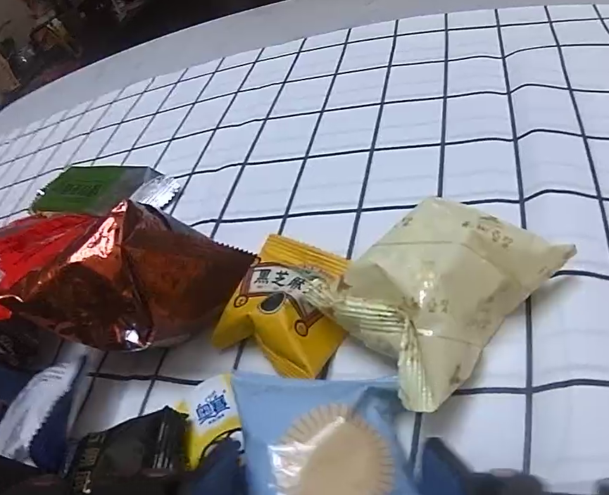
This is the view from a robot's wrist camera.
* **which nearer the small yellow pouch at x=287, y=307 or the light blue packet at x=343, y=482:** the light blue packet
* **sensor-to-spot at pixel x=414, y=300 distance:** 15.4 cm
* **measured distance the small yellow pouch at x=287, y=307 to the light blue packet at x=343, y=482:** 7.7 cm
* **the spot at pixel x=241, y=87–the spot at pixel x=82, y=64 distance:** 254.5 cm
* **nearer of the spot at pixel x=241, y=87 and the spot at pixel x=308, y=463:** the spot at pixel x=308, y=463
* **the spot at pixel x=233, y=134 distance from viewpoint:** 33.6 cm
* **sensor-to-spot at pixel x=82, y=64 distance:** 249.3 cm
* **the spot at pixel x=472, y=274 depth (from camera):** 15.7 cm
